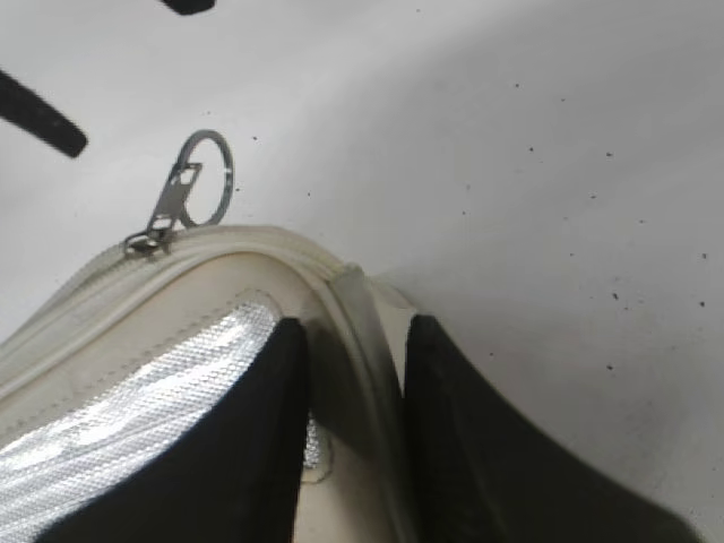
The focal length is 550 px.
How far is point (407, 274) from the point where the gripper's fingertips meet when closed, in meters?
0.118

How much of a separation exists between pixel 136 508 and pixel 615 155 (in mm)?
210

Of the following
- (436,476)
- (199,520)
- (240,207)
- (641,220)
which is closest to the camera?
(199,520)

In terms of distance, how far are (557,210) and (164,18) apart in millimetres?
212

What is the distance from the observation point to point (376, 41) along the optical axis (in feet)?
0.818

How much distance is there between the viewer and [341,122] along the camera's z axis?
0.823ft

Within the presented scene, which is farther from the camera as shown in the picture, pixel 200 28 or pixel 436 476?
pixel 200 28

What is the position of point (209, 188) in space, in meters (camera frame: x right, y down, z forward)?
(-0.074, -0.030, 0.266)

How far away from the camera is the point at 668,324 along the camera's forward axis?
0.208m

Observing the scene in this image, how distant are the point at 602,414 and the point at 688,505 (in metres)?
0.041

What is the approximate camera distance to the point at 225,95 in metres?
0.268

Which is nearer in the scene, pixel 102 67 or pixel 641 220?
pixel 641 220

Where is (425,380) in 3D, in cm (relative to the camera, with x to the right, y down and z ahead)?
(1.1, 2.3, 9.6)

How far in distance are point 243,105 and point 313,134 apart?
0.129 feet

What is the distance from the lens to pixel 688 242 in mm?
208

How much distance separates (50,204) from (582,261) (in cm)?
26.0

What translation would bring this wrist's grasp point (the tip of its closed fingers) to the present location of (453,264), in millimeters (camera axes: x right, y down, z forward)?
(38, -20, 110)

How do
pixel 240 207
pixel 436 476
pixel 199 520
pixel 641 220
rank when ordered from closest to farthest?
pixel 199 520 → pixel 436 476 → pixel 641 220 → pixel 240 207

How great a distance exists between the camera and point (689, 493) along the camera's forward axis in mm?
201

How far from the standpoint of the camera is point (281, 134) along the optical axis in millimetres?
258

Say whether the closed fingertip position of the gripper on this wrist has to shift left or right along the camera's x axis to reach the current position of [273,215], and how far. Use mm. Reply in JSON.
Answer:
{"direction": "left", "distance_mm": 41}

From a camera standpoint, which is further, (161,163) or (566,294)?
(161,163)

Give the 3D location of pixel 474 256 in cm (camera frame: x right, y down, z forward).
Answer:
(4.5, 0.2, 22.9)

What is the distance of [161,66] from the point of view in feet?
0.917

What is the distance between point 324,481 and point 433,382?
3.9 centimetres

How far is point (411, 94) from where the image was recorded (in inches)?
9.55

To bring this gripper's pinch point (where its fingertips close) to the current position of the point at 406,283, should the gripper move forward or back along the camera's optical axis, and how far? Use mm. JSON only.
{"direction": "forward", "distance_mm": 115}
